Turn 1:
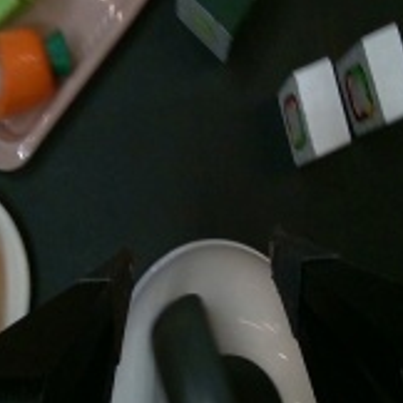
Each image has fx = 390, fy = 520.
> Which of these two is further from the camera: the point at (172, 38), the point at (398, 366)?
The point at (172, 38).
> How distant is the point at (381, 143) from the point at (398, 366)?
Best guess: 19.7 centimeters.
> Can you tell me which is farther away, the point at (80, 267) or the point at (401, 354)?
The point at (80, 267) sits farther back.
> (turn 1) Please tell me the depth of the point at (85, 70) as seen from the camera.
That's 22.7 centimeters.
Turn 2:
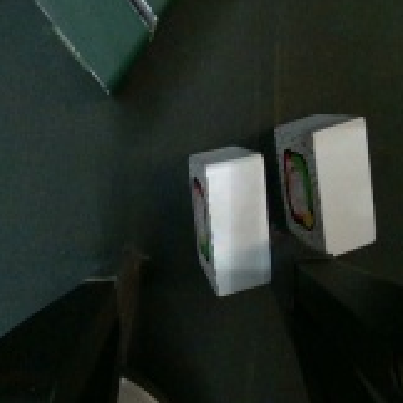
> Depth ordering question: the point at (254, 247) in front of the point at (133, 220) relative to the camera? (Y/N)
Y.
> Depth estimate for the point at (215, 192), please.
It's roughly 13.2 centimeters from the lens.
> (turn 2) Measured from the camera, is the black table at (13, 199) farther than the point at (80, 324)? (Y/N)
Y.
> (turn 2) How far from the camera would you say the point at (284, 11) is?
It's 16.7 centimeters away.
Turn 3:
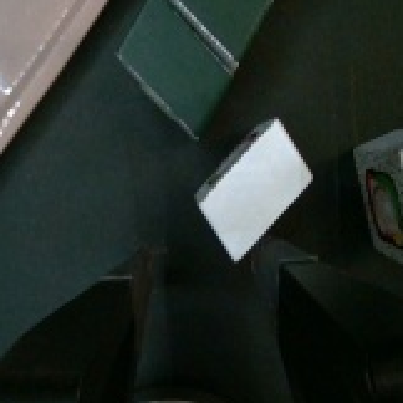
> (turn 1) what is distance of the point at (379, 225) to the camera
The depth is 24.6 centimeters.
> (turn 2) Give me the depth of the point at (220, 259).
About 13.5 centimeters.
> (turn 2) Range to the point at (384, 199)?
The depth is 18.8 centimeters.
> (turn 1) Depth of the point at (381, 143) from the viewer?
Roughly 24.8 centimeters from the viewpoint.
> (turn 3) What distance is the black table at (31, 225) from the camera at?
I'd say 16.4 centimeters.
